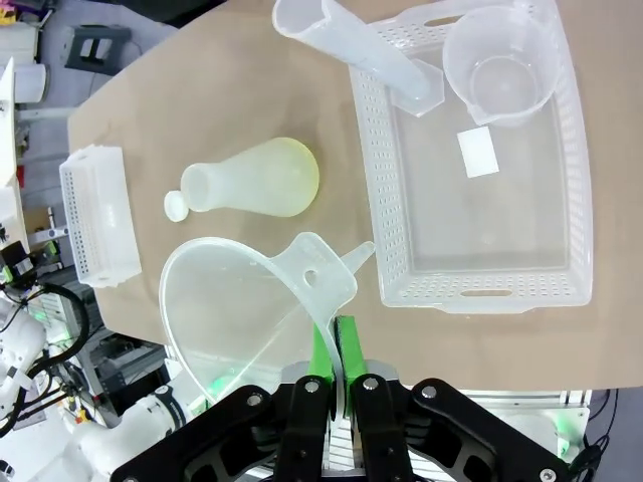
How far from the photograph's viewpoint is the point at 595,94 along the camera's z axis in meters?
0.284

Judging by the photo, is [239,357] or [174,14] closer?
[239,357]

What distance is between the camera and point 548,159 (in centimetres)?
32.8

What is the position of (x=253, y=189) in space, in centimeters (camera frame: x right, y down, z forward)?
(-7.4, -5.9, 37.5)

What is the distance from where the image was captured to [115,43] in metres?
1.713

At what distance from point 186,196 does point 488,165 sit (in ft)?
1.050

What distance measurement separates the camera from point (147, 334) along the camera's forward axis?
752 millimetres

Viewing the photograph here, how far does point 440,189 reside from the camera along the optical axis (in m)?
0.393

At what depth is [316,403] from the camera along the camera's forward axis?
0.098m

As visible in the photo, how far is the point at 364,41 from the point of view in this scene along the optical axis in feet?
0.701

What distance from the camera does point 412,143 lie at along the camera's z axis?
39.7 centimetres

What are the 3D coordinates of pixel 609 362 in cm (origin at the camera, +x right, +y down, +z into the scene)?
(34.3, 14.0, 32.5)

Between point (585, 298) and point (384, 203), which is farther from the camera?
point (384, 203)

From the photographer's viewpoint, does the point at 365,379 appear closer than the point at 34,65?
Yes

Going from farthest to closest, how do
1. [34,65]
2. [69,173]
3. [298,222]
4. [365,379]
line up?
[34,65], [69,173], [298,222], [365,379]

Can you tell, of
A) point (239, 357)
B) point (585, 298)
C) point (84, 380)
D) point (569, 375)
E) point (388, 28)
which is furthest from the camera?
point (84, 380)

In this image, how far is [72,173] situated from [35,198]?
10.000ft

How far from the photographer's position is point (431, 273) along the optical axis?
0.418m

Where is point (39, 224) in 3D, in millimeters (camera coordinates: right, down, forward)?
(-2592, -192, 2599)

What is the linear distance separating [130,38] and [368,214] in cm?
213.9

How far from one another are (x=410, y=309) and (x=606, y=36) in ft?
1.341

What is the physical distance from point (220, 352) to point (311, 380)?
0.090 meters

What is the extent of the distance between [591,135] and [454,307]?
0.238 meters
